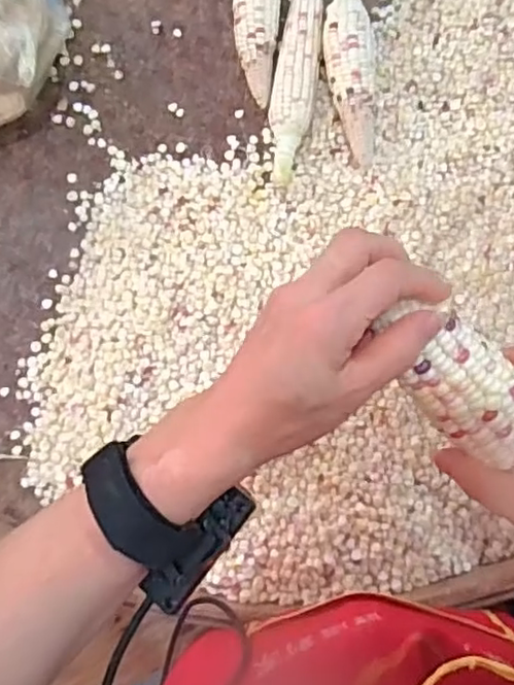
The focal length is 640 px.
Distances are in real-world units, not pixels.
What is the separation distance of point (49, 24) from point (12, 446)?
42.9 cm

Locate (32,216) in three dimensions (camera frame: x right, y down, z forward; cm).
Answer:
(-23.3, -13.1, 66.5)

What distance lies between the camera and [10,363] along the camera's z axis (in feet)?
2.112

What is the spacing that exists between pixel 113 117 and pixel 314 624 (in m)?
0.524

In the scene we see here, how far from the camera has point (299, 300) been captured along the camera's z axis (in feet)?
0.933

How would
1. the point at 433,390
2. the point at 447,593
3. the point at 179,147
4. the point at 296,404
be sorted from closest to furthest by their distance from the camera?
the point at 296,404 → the point at 433,390 → the point at 447,593 → the point at 179,147

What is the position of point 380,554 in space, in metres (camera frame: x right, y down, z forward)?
(0.113, 0.193, 0.593)

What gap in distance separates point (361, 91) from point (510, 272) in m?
0.227

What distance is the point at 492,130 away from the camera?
61.9cm

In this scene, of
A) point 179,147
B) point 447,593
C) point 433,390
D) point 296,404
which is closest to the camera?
point 296,404

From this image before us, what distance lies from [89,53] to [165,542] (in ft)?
1.892

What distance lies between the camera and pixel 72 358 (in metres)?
0.630

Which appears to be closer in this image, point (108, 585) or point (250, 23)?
point (108, 585)

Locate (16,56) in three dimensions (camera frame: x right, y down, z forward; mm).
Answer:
(-231, -276, 605)

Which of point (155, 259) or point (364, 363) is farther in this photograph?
point (155, 259)

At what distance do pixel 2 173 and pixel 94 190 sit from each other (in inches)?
3.81

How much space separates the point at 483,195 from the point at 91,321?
40.7 cm

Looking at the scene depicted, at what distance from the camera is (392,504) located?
1.954 ft

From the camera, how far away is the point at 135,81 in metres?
0.673

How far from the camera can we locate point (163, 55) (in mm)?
670

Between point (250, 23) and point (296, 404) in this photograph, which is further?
point (250, 23)

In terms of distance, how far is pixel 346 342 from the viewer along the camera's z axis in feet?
0.886

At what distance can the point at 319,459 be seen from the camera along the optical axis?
601 millimetres
